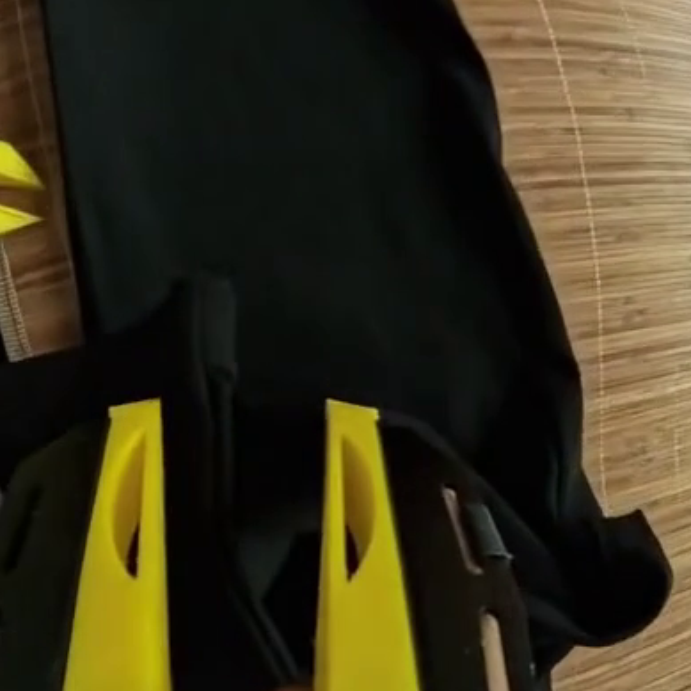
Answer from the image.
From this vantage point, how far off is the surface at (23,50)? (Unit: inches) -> About 8.2 in from the camera.
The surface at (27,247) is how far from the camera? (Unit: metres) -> Roughly 0.220 m.
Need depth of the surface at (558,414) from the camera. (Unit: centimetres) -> About 26.0 cm.
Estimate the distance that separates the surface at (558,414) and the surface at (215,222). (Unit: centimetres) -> About 20.1 cm apart.
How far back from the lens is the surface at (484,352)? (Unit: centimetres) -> Maybe 26.0 cm.
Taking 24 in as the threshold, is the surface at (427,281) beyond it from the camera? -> No.
